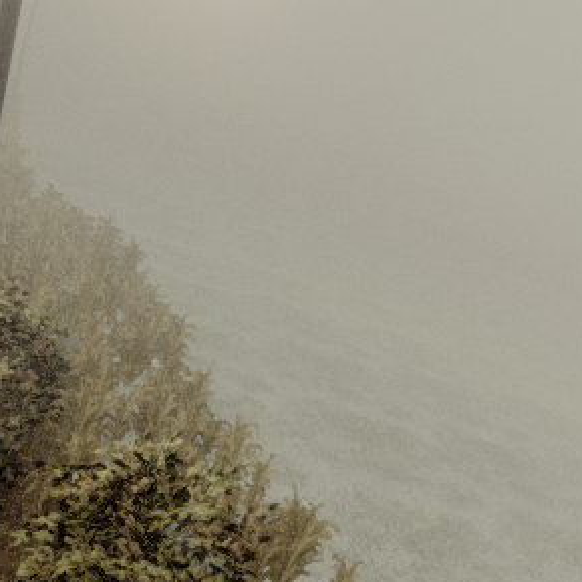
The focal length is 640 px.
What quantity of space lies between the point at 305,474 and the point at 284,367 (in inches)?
270

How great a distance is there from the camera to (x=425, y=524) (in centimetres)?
1528

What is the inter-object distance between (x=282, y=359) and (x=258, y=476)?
9941mm

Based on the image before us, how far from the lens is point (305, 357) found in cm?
2422

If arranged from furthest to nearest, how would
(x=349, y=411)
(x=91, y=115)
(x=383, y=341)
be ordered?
(x=91, y=115) → (x=383, y=341) → (x=349, y=411)

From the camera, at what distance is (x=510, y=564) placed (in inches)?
570

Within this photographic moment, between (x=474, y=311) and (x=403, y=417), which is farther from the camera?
(x=474, y=311)

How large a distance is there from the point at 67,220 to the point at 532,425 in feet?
60.9

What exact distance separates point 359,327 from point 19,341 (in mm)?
18832

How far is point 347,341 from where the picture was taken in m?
27.8

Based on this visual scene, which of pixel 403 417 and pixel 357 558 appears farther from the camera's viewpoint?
pixel 403 417

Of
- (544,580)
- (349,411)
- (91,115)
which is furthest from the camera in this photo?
(91,115)

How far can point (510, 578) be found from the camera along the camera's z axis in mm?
13913

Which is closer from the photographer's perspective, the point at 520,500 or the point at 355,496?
the point at 355,496

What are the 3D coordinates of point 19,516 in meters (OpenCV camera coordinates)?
(-4.54, 3.92, 11.57)

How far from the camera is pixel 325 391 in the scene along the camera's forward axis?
21.6 meters

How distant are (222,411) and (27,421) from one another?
6.72m

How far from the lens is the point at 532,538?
52.4 ft
